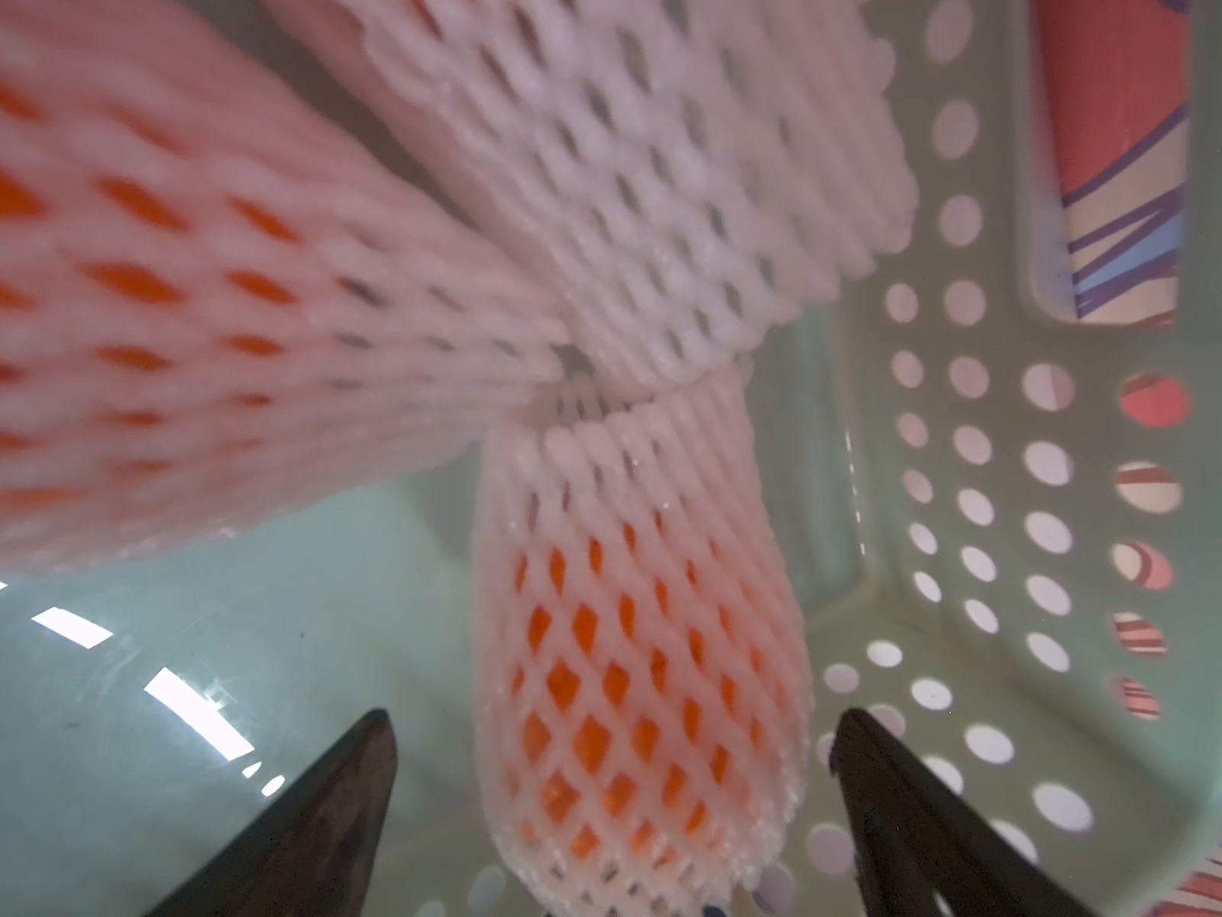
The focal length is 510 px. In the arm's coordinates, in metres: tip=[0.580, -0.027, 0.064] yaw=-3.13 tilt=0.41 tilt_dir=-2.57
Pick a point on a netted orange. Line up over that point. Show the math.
Netted orange: pixel (641, 675)
Spot straight below the gripper: (613, 740)
Error right in the image ≈ -0.002 m
Error up in the image ≈ 0.024 m
Image right, in the arm's axes = (cos(yaw), sin(yaw)) = (cos(-3.13), sin(-3.13)) = (-1.000, -0.012)
Image up, in the arm's axes = (-sin(yaw), cos(yaw)) = (0.012, -1.000)
Move = error right * image right + error up * image up = -0.002 * (-1.000, -0.012) + 0.024 * (0.012, -1.000) = (0.002, -0.024) m
Target = tip + move = (0.580, -0.027) + (0.002, -0.024) = (0.582, -0.051) m
Length of the move = sqrt(0.002^2 + (-0.024)^2) = 0.024 m
Lined up before moving (within 0.02 m)? 0.024 >= 0.02, so no
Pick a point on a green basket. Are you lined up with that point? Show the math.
Green basket: pixel (988, 493)
Spot straight below the gripper: (613, 740)
Error right in the image ≈ 0.088 m
Error up in the image ≈ 0.035 m
Image right, in the arm's axes = (cos(yaw), sin(yaw)) = (cos(-3.13), sin(-3.13)) = (-1.000, -0.012)
Image up, in the arm's axes = (-sin(yaw), cos(yaw)) = (0.012, -1.000)
Move = error right * image right + error up * image up = 0.088 * (-1.000, -0.012) + 0.035 * (0.012, -1.000) = (-0.088, -0.036) m
Target = tip + move = (0.580, -0.027) + (-0.088, -0.036) = (0.492, -0.063) m
Length of the move = sqrt((-0.088)^2 + (-0.036)^2) = 0.095 m
Lined up (within 0.02 m)? 0.095 >= 0.02, so no
